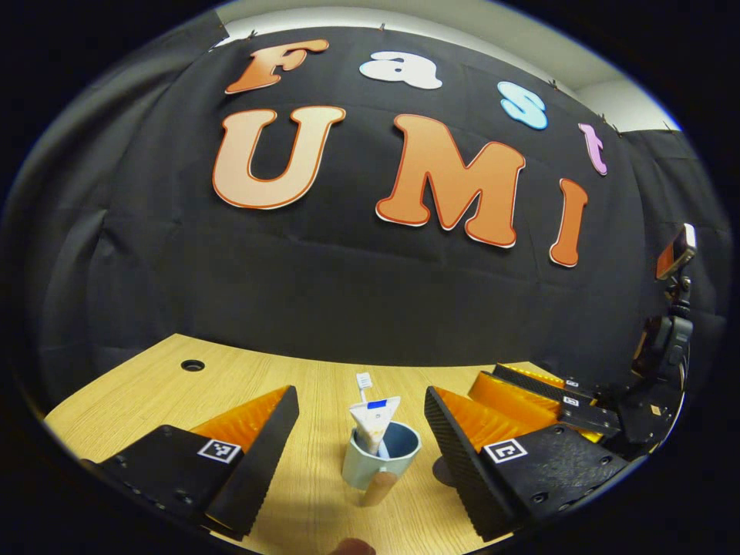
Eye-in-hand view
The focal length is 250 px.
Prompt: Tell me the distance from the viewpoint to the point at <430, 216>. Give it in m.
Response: The camera is 0.54 metres from the point at <430, 216>.

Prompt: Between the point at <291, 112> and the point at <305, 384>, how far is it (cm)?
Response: Close to 72 centimetres.

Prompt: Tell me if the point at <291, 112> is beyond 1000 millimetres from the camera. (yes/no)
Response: No

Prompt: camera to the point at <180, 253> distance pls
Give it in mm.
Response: 472 millimetres.

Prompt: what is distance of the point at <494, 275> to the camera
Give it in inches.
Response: Its depth is about 23 inches.

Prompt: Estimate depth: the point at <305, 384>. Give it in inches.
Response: I'd say 18 inches.

